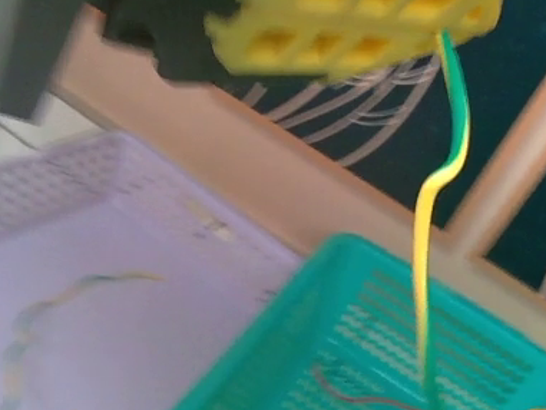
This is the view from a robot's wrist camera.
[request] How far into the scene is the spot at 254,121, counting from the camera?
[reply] ~0.647 metres
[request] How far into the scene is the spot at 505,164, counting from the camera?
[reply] ~0.516 metres
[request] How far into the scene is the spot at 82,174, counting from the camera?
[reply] ~0.559 metres
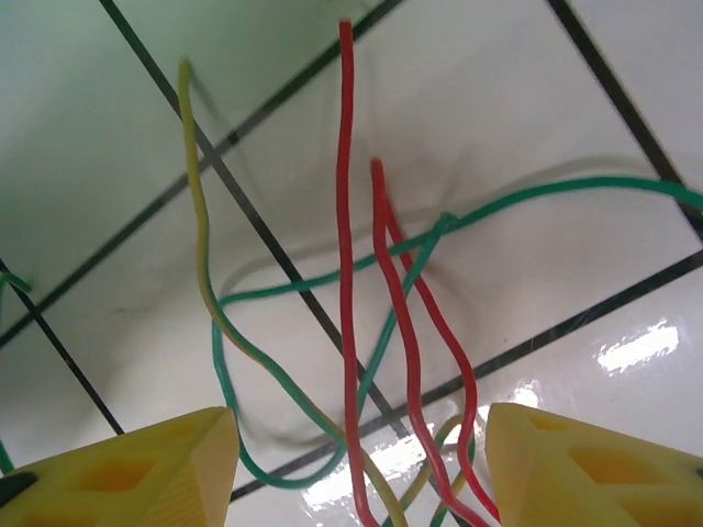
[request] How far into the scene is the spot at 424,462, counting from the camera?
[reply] ~0.140 metres
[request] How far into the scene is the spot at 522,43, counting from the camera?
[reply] ~0.109 metres
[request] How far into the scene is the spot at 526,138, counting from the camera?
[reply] ~0.113 metres
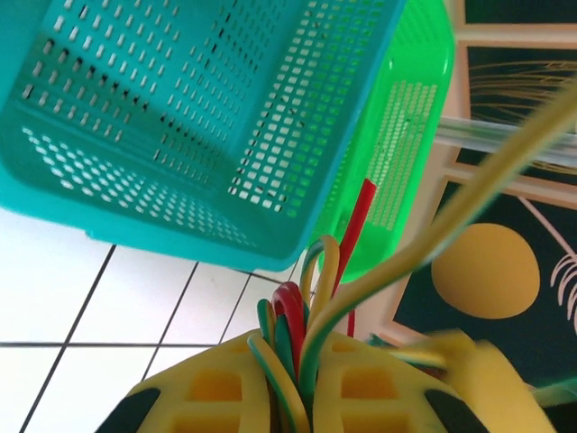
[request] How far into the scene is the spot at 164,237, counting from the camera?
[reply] ~0.202 metres
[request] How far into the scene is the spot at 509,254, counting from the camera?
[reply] ~0.645 metres
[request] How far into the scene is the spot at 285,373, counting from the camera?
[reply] ~0.069 metres
